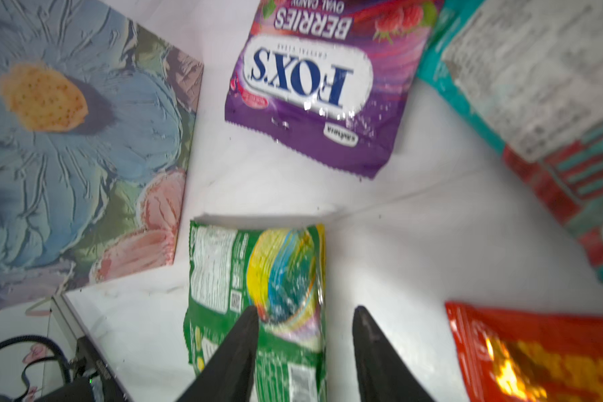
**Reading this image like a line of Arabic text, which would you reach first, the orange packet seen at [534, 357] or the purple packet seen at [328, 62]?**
the orange packet

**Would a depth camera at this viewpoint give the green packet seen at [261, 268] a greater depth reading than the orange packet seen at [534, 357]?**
yes

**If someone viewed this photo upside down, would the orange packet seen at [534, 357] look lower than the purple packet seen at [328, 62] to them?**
no

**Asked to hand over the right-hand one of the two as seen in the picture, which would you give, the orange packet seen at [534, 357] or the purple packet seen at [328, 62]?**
the orange packet

